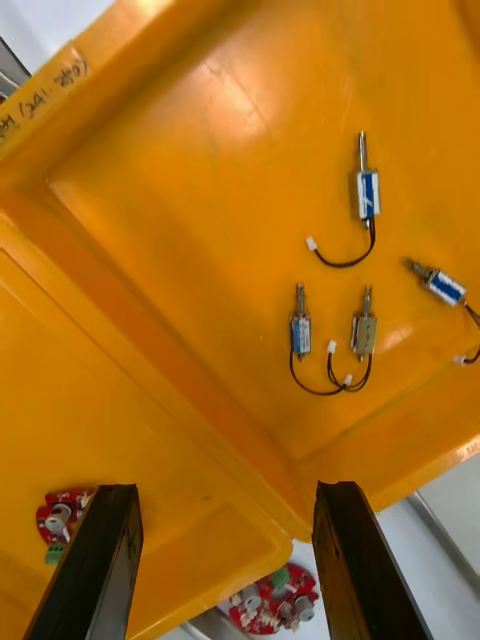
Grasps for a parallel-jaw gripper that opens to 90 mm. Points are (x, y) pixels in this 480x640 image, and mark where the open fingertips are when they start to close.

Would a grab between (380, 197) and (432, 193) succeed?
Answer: No

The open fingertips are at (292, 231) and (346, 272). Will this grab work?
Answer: No

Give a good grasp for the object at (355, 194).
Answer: [[335, 200], [388, 195]]

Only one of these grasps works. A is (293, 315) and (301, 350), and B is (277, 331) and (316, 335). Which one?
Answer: B

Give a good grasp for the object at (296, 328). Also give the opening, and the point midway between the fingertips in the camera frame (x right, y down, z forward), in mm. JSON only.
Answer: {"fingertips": [[274, 327], [322, 323]], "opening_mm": 37, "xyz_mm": [51, 11, 297]}

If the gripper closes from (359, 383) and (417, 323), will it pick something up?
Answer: No

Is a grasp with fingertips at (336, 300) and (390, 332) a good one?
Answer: Yes

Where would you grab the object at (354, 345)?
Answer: [[338, 323], [383, 322]]

